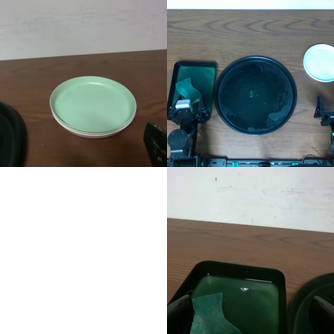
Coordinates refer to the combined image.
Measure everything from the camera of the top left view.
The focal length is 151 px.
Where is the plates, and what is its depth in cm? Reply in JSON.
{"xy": [93, 107], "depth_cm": 34.2}
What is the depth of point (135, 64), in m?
0.50
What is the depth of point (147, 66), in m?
0.49
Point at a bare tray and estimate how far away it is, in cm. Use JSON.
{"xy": [7, 116], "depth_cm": 33.7}
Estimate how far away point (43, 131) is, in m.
0.31
